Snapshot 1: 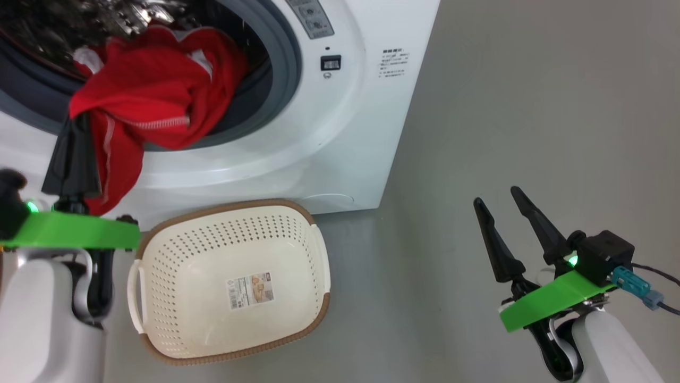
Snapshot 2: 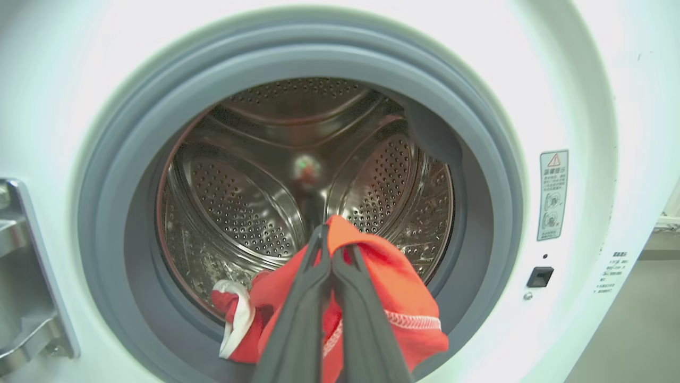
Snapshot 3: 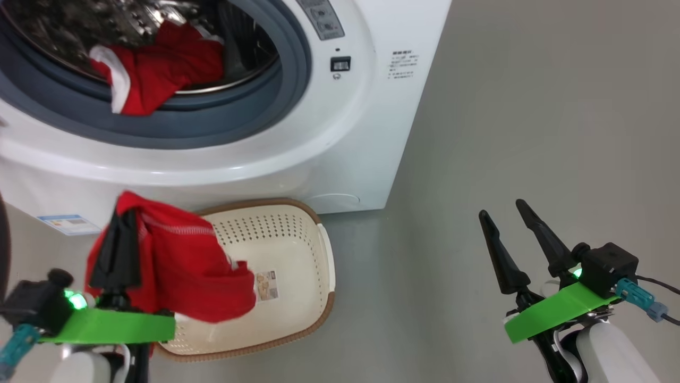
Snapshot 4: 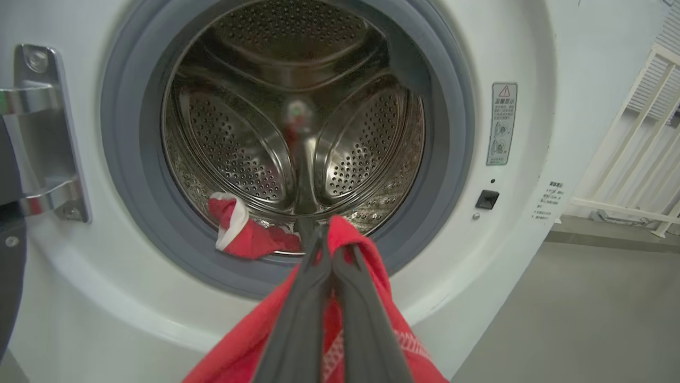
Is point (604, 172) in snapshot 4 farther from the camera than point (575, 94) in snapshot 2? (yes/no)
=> Yes
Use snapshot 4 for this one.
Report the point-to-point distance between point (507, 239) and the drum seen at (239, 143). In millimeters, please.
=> 491
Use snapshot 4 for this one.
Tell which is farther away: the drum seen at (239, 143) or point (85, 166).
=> drum seen at (239, 143)
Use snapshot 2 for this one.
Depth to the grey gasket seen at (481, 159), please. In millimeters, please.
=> 179
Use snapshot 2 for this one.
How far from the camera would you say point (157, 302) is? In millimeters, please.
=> 207
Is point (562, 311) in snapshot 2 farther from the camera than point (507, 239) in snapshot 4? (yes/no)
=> No
